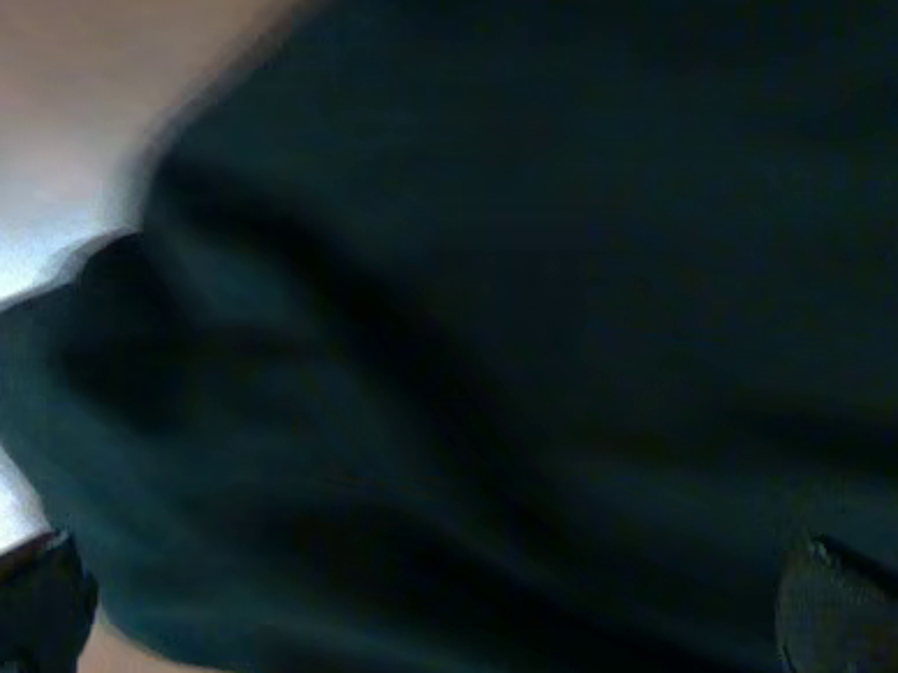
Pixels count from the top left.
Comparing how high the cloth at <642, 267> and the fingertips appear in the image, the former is higher.
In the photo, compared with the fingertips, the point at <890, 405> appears higher.
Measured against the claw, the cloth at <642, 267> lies right.
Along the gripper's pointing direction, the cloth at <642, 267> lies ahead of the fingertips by 4.5 inches.
